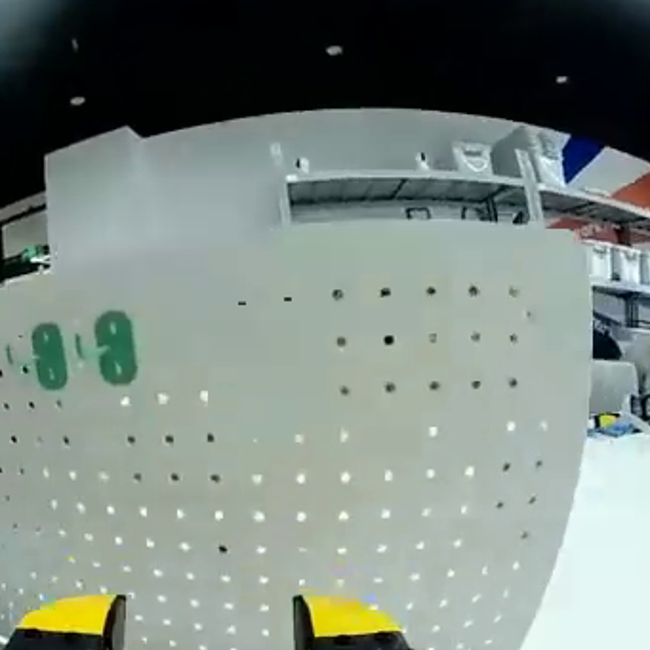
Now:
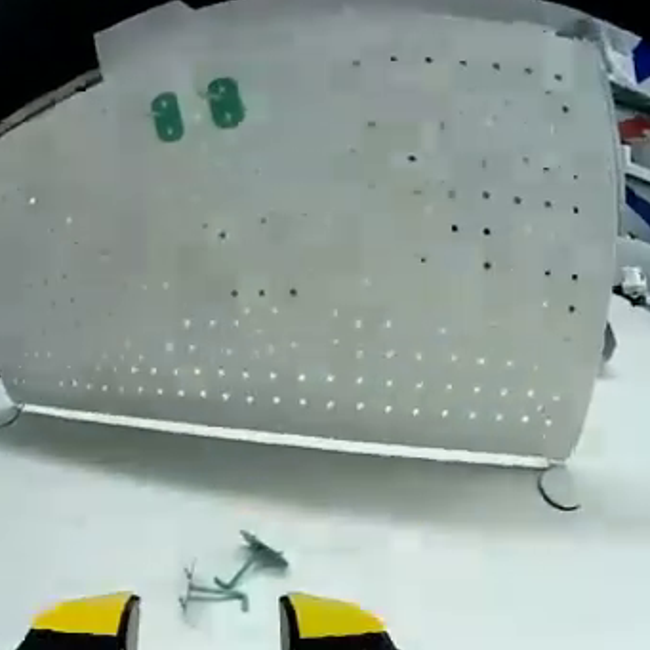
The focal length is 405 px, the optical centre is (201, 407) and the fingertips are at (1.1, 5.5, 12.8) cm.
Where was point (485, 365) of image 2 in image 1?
[419, 607]
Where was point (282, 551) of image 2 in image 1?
out of view
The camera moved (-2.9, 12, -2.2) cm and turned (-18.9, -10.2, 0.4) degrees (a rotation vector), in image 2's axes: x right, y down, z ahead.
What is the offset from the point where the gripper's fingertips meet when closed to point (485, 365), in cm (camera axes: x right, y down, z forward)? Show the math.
Match in image 1: (419, 607)
Lens distortion: too large to triangulate
Depth: about 26.2 cm
Right of the camera: about 22.5 cm
Down from the camera: about -3.4 cm
From the fingertips = (right, down, depth) - fingertips = (22.5, -3.4, 26.2) - (1.1, 5.5, 12.8) = (21.4, -8.9, 13.4) cm
Between the fingers? no
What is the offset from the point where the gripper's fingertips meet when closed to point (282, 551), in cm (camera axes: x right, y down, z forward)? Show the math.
Match in image 1: out of view, so can't triangulate
Depth: about 27.9 cm
Right of the camera: about 5.9 cm
Down from the camera: about 10.6 cm
From the fingertips = (right, down, depth) - fingertips = (5.9, 10.6, 27.9) - (1.1, 5.5, 12.8) = (4.8, 5.1, 15.1) cm
Between the fingers? no
